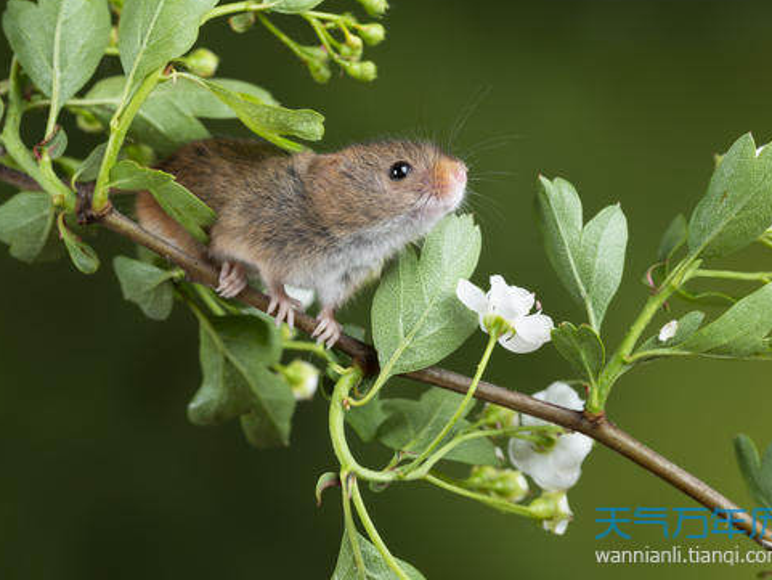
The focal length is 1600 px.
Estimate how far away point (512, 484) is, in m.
0.242
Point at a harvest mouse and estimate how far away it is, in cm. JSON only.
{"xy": [310, 212], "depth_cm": 25.6}
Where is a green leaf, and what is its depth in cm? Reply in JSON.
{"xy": [170, 110], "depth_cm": 26.4}
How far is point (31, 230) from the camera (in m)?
0.257
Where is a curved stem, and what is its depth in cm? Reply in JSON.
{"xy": [119, 137], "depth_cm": 22.4}
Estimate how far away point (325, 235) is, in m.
0.257
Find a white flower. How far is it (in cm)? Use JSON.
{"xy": [562, 449], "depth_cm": 24.3}
